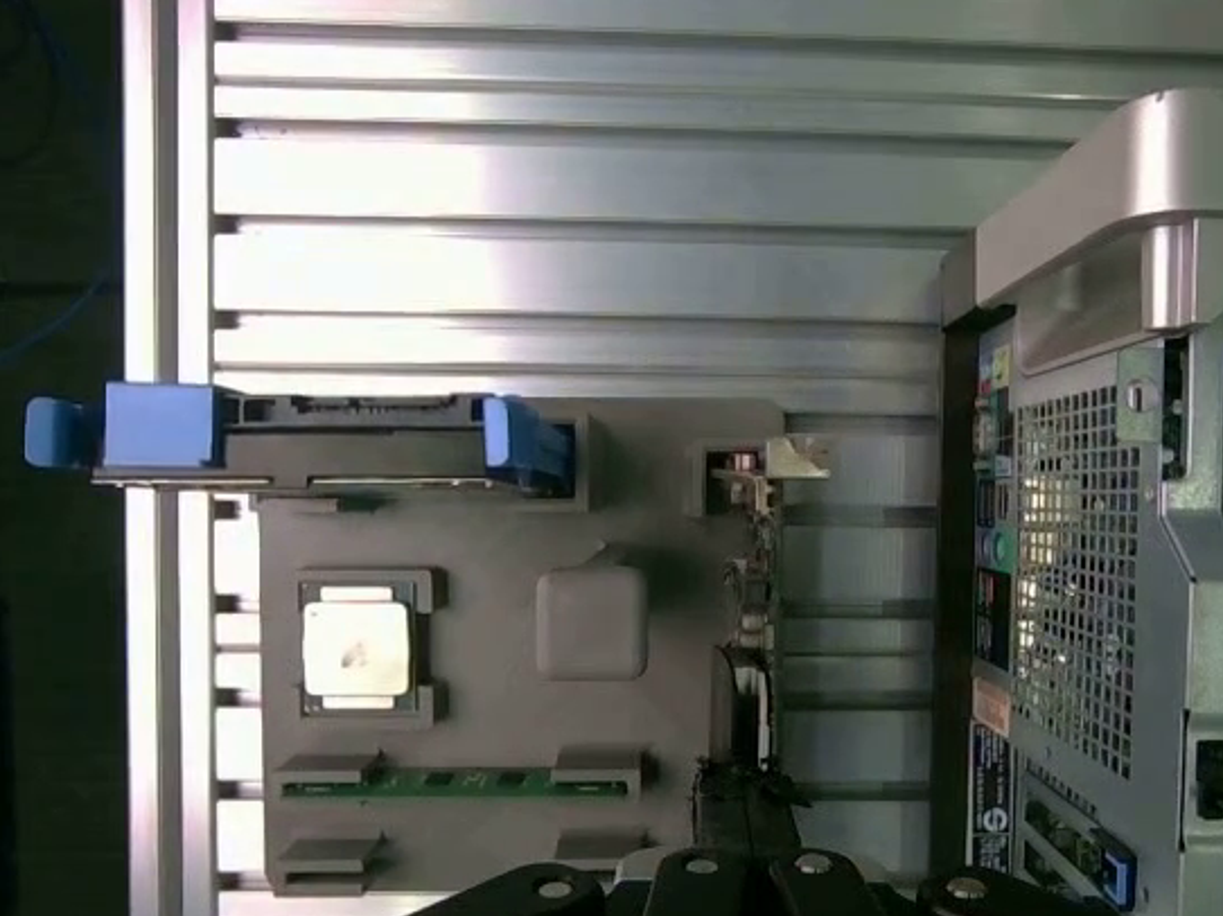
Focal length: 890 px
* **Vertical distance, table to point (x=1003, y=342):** 0.041 m
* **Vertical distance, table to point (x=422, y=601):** 0.016 m
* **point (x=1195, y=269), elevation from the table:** 0.165 m
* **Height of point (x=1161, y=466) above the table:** 0.153 m
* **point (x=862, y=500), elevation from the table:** 0.000 m
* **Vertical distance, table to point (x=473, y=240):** 0.000 m
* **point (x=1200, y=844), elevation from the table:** 0.167 m
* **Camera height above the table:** 0.379 m
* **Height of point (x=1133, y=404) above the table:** 0.151 m
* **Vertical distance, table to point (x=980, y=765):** 0.016 m
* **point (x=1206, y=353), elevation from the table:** 0.153 m
